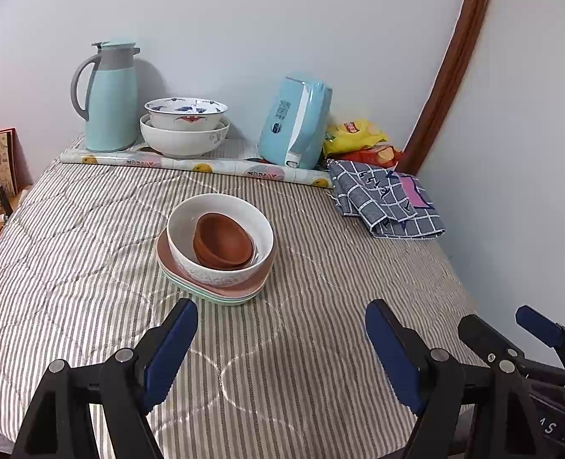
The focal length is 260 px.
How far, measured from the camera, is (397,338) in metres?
0.085

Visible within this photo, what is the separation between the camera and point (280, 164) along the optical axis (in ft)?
1.815

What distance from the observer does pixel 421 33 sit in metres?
0.500

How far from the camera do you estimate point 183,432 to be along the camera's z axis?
0.177m

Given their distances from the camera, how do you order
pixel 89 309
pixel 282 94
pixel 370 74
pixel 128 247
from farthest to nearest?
pixel 370 74
pixel 282 94
pixel 128 247
pixel 89 309

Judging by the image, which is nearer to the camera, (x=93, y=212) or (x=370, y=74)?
(x=93, y=212)

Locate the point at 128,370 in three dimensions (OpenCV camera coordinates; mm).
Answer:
(-50, 46, 64)

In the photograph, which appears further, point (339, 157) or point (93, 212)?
point (339, 157)

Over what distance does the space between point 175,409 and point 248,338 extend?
117 millimetres

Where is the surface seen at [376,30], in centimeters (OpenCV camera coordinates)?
(24.7, -52.4, 49.8)

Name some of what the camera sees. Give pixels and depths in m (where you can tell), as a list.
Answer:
- thermos (110, 102): 0.391 m
- checked cloth (387, 202)
- kettle (296, 128): 0.498 m
- white bowl (218, 273): 0.249 m
- brown bowl (224, 241): 0.300 m

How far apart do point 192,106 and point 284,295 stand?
0.486m

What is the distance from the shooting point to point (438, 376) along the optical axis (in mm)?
62

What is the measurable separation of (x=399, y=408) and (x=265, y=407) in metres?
0.170

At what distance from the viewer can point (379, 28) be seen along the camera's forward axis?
49.4cm

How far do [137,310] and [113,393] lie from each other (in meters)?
0.239

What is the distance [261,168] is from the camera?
504 mm

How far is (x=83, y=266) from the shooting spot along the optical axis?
0.268m
